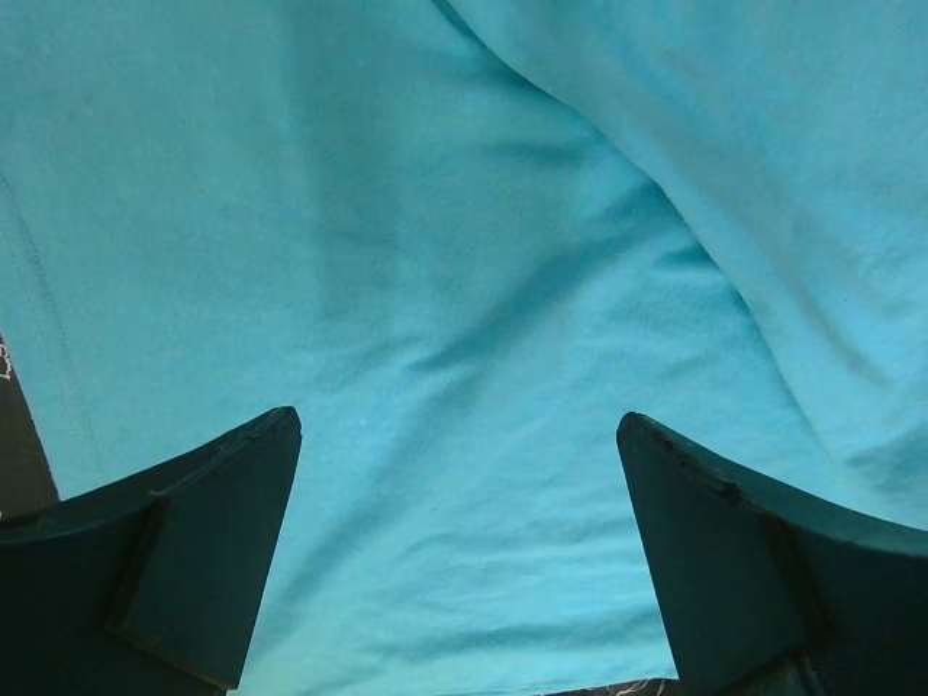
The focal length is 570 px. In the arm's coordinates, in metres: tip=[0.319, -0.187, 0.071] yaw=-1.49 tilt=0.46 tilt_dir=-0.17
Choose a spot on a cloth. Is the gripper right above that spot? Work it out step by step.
Cloth: pixel (471, 231)
Spot straight below the gripper: (440, 339)
Offset right in the image ~ 0.010 m
Offset up in the image ~ 0.038 m
Image right, in the arm's axes = (cos(yaw), sin(yaw)) = (cos(-1.49), sin(-1.49)) = (0.081, -0.997)
Image up, in the arm's axes = (-sin(yaw), cos(yaw)) = (0.997, 0.081)
Move = offset right * image right + offset up * image up = 0.010 * (0.081, -0.997) + 0.038 * (0.997, 0.081) = (0.039, -0.007) m
Goal = tip + move = (0.319, -0.187) + (0.039, -0.007) = (0.358, -0.194) m
Length of the move = sqrt(0.039**2 + (-0.007)**2) = 0.040 m
Lined up (within 0.02 m)? 0.040 >= 0.02, so no
